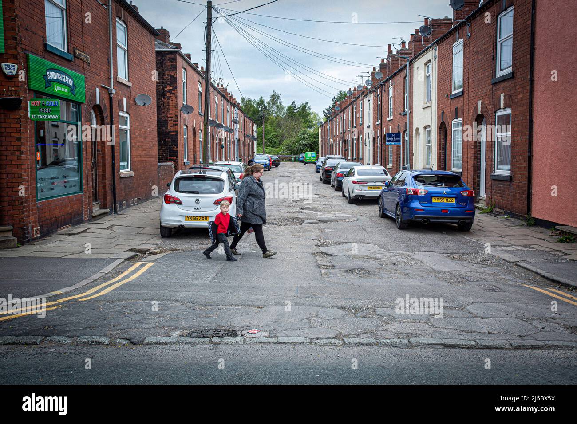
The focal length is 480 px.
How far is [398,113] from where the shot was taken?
29.5 metres

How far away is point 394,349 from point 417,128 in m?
22.6

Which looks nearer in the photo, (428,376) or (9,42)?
(428,376)

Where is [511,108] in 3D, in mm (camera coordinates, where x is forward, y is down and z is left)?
(14484, -3129, -6749)

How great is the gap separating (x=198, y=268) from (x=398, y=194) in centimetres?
669

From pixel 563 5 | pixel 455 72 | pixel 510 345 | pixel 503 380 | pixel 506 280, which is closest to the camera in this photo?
pixel 503 380

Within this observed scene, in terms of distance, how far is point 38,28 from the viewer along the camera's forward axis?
10836 millimetres

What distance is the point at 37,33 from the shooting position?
10.8m

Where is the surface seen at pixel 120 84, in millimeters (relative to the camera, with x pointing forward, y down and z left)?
(16375, -4389, 5743)

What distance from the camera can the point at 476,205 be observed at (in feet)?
55.0

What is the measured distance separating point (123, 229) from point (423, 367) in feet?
33.4

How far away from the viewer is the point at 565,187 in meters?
11.6

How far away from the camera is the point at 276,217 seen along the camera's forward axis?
15.6m

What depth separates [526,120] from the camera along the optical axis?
13.5 metres

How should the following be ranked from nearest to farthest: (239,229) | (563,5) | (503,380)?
(503,380) → (239,229) → (563,5)

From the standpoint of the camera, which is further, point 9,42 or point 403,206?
point 403,206

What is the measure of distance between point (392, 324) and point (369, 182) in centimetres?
1372

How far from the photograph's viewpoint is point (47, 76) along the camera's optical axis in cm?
1095

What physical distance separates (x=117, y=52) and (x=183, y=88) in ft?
36.2

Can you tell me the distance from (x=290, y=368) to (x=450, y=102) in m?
18.5

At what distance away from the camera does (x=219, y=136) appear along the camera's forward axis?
134 feet

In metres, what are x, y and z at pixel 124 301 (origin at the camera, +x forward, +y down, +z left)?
(6.32, 1.19, 2.17)

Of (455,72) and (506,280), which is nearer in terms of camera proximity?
(506,280)
